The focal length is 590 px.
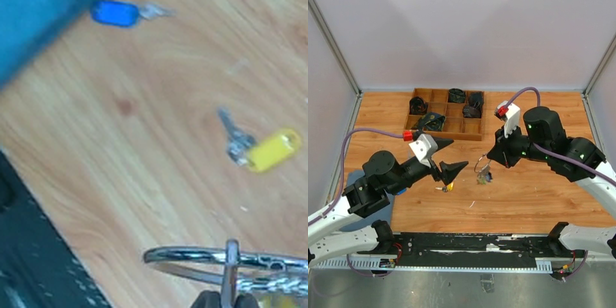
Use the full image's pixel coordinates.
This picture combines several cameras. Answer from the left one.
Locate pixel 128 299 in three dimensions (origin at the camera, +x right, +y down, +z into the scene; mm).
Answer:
(-21, 123, 492)

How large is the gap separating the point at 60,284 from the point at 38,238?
0.048m

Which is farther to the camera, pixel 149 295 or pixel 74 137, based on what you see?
pixel 74 137

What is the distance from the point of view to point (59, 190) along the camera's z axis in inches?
21.39

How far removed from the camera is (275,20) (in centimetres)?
50.6

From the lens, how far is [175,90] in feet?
1.723

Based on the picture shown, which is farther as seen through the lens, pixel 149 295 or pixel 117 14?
pixel 117 14

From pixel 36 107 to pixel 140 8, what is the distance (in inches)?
5.18

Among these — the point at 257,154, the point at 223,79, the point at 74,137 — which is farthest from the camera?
the point at 74,137

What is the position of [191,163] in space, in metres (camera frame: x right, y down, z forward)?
(0.033, 0.008, 0.502)

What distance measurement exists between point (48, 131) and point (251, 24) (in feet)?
0.677

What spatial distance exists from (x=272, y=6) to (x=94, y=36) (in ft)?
0.547

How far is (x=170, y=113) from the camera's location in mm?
521

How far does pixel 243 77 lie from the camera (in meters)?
0.504

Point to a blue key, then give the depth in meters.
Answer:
(116, 14), 0.561 meters

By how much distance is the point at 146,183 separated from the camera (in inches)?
20.20

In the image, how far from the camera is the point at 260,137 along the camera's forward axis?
0.485m

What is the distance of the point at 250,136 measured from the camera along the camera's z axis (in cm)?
48.7
